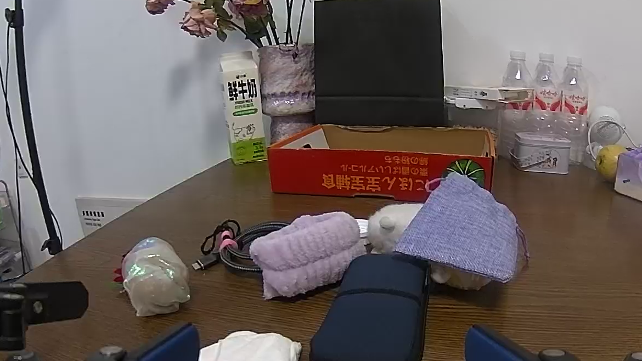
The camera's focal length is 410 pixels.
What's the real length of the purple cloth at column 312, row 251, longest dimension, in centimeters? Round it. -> About 9 centimeters, I think.
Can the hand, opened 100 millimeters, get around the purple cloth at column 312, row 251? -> Yes.
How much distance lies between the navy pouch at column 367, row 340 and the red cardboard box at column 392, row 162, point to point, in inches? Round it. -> roughly 13 inches
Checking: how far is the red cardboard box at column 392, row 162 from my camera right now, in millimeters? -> The red cardboard box at column 392, row 162 sits about 536 millimeters away.
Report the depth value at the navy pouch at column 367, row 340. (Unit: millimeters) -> Approximately 248 millimeters.
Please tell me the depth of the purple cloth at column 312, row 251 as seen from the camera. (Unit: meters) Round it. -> The camera is 0.33 meters from the purple cloth at column 312, row 251.
